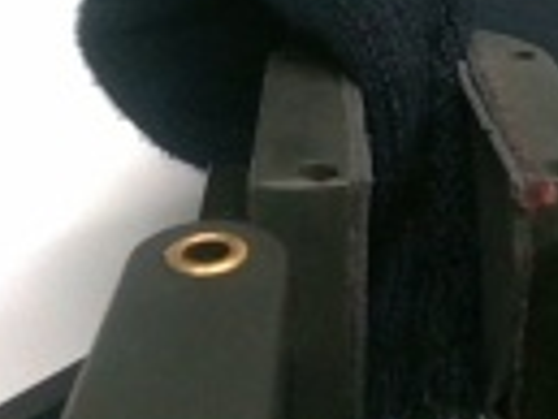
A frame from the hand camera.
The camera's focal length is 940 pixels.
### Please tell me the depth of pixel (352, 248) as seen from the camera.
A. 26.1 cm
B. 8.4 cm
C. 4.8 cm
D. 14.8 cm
B. 8.4 cm

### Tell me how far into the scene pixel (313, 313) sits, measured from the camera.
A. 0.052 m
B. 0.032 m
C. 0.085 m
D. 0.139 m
C. 0.085 m

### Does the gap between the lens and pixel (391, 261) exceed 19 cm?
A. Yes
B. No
B. No

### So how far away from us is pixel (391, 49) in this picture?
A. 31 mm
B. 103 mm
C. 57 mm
B. 103 mm

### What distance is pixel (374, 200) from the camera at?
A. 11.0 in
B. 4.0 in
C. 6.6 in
B. 4.0 in

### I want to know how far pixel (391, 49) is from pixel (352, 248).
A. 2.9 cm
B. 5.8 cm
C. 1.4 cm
A. 2.9 cm

